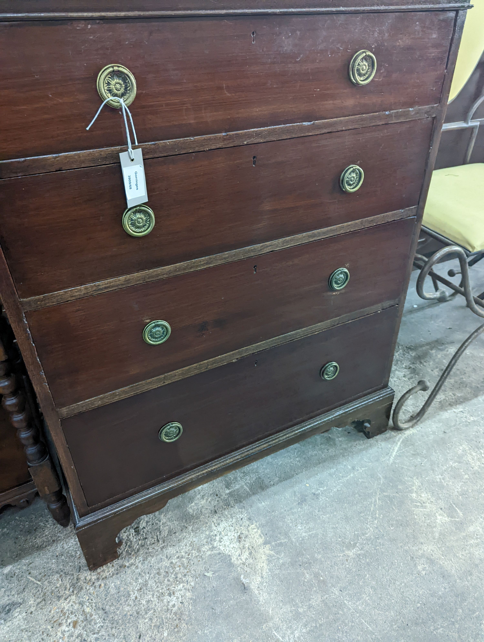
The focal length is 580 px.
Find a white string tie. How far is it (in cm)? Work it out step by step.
Location: (125, 122)
Endpoints: (107, 98), (133, 159)
Size in the image = √((133 - 107)² + (159 - 98)²) = 66 px
Real size ≈ 9.1 cm
Depth = focal length · real size / size in the image = 580 · 9.1 / 66 = 80.0 cm
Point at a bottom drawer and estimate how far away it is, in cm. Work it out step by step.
Location: (226, 406)
Endpoints: (77, 465), (391, 342)
Size in the image = √((391 - 77)² + (465 - 342)²) = 337 px
Real size ≈ 67.3 cm
Depth = focal length · real size / size in the image = 580 · 67.3 / 337 = 115.8 cm
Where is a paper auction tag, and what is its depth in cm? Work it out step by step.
Location: (133, 178)
Endpoints: (132, 150), (137, 204)
Size in the image = √((137 - 132)² + (204 - 150)²) = 54 px
Real size ≈ 7.8 cm
Depth = focal length · real size / size in the image = 580 · 7.8 / 54 = 83.8 cm
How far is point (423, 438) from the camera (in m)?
1.433
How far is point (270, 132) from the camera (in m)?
0.908
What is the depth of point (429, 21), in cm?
94.5
